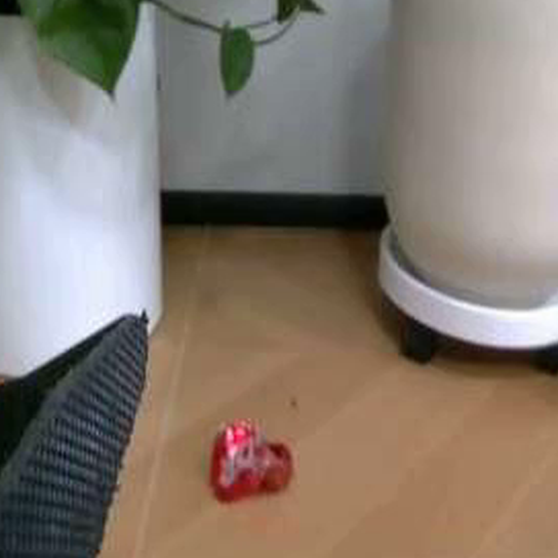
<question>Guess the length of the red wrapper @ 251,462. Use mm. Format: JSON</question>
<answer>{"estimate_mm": 110}</answer>
